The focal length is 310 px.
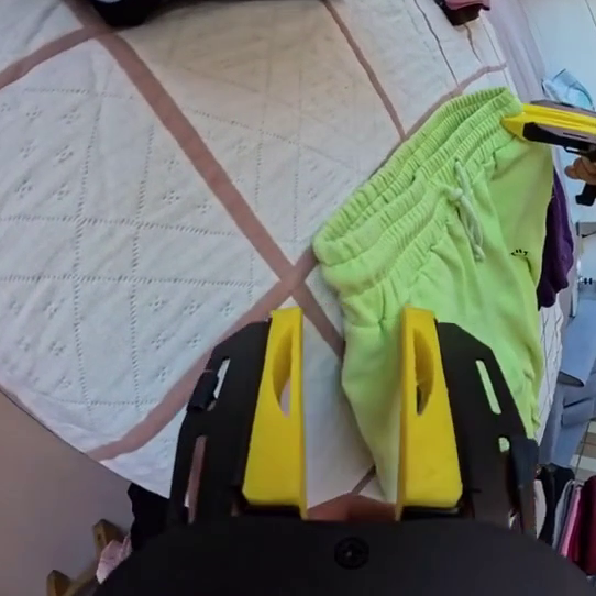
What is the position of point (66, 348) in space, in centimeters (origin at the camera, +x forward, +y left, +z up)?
(13.5, 12.0, -2.3)

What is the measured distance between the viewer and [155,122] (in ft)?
0.47

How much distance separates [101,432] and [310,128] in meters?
0.24

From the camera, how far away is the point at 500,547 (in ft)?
0.12

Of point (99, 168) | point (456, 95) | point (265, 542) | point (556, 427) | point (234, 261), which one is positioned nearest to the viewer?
point (265, 542)

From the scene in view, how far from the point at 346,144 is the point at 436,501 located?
0.24 metres

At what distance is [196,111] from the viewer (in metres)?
0.16

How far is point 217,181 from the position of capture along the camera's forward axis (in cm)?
16.8

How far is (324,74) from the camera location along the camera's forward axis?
215mm

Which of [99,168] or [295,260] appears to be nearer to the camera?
[99,168]

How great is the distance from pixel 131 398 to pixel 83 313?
0.05 m

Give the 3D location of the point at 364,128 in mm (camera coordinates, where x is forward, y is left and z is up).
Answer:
(244, -54, 149)

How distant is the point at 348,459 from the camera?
0.24 m

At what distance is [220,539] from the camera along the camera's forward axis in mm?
48

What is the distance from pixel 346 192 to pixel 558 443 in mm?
4379

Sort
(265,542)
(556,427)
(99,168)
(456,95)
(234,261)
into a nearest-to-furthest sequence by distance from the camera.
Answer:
(265,542)
(99,168)
(234,261)
(456,95)
(556,427)

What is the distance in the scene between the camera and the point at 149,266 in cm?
15.2

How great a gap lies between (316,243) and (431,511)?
17.1cm

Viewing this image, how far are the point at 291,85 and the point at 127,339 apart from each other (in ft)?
0.65

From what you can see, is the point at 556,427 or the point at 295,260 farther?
the point at 556,427

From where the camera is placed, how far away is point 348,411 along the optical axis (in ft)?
0.77

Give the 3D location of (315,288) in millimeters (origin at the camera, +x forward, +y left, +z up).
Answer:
(211, -11, 7)

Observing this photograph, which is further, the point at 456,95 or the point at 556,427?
the point at 556,427
